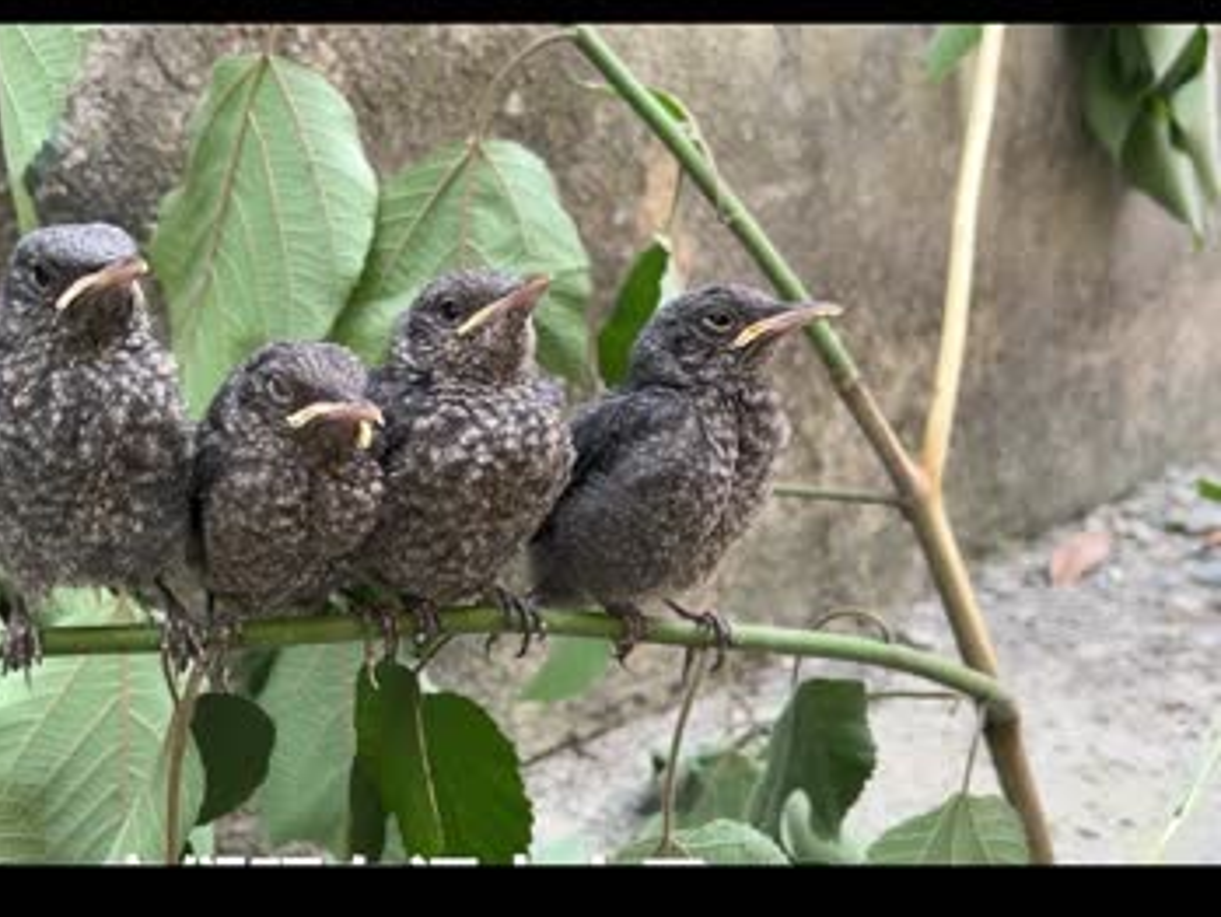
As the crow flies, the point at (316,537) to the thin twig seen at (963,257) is 415 mm.
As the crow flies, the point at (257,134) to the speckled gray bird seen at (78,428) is 218 mm.
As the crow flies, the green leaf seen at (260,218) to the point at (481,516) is 210 mm.
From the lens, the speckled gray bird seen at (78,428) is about 760 mm away.
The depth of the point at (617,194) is 1314 mm.
